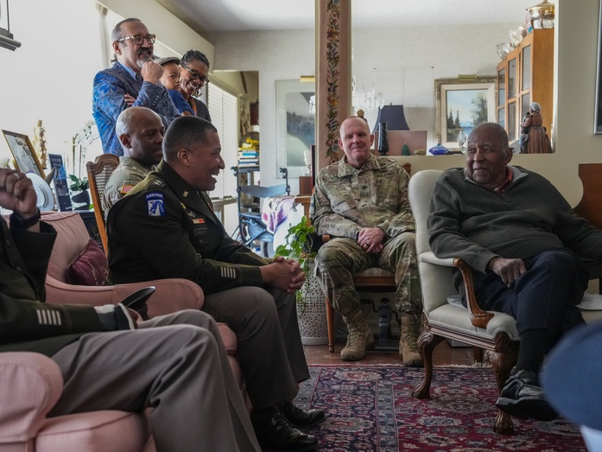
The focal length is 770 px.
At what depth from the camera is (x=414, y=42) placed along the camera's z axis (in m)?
9.76

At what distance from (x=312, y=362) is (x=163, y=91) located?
1609 mm

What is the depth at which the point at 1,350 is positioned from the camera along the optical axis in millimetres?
1590

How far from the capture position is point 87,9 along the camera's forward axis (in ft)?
20.5

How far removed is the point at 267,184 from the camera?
1017cm

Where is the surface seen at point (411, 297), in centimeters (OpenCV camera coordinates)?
(57, 37, 399)

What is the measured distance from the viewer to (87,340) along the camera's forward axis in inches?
66.6

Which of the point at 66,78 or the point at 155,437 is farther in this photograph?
the point at 66,78

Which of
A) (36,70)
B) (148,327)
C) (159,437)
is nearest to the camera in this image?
(159,437)

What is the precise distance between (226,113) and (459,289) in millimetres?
8005

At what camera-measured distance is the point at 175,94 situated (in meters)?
4.33

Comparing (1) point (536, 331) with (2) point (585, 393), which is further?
(1) point (536, 331)

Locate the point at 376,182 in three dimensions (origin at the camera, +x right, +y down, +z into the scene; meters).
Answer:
(0.43, -0.25, 4.44)

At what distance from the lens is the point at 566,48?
15.8 ft

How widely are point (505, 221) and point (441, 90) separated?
6743mm

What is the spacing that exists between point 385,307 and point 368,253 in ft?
1.04

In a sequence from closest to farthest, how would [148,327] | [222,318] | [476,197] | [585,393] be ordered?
[585,393], [148,327], [222,318], [476,197]

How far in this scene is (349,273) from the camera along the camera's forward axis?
13.5 ft

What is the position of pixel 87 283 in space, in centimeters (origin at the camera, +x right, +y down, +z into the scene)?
(-74, 20, 265)

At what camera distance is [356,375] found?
3.61 metres

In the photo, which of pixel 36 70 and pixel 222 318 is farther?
pixel 36 70

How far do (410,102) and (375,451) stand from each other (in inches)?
304

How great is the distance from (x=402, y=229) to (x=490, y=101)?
6022mm
